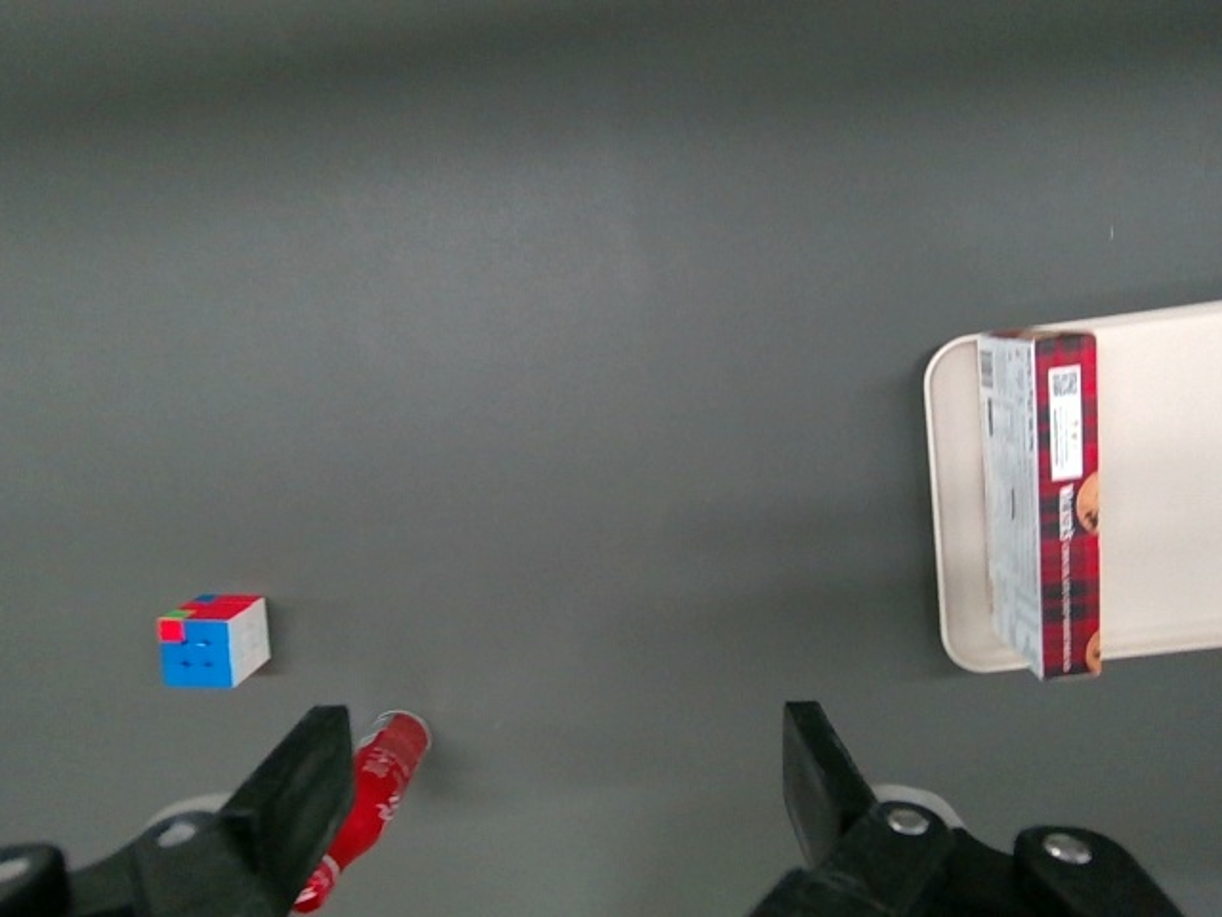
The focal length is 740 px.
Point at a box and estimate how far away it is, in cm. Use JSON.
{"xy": [1037, 373], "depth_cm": 47.1}
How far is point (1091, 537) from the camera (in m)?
0.49
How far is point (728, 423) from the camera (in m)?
0.57
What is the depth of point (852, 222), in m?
0.55
